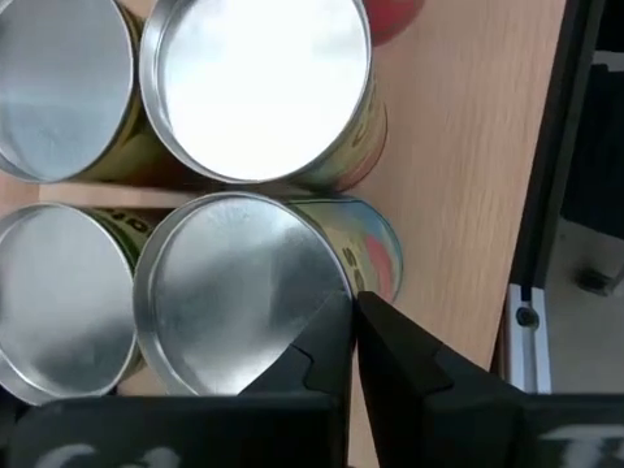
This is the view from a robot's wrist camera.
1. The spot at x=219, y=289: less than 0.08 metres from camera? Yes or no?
No.
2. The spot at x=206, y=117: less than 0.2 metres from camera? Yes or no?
Yes.
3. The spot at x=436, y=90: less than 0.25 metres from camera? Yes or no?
Yes.
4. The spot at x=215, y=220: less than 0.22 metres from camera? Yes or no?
Yes.
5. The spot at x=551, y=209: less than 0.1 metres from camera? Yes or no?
No.
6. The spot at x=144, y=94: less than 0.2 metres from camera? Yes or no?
Yes.
